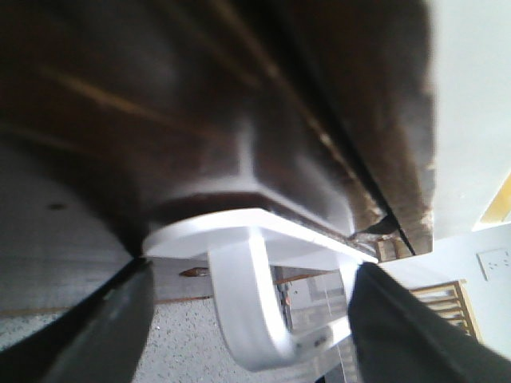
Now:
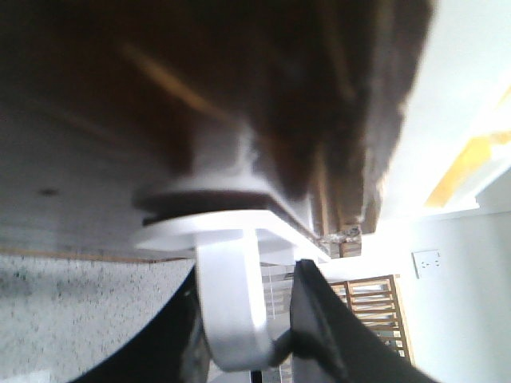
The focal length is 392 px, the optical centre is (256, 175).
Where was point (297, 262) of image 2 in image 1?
moved
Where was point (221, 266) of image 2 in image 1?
moved
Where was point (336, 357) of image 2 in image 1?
on the gripper
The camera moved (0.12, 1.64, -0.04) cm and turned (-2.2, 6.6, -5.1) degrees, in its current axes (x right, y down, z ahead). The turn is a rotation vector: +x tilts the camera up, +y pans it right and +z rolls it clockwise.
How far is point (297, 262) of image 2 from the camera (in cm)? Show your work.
Match in image 1: it moved, so can't triangulate
Estimated depth ≈ 11.1 cm
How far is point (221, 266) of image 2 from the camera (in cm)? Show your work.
Match in image 1: it moved, so can't triangulate
Estimated depth ≈ 9.0 cm
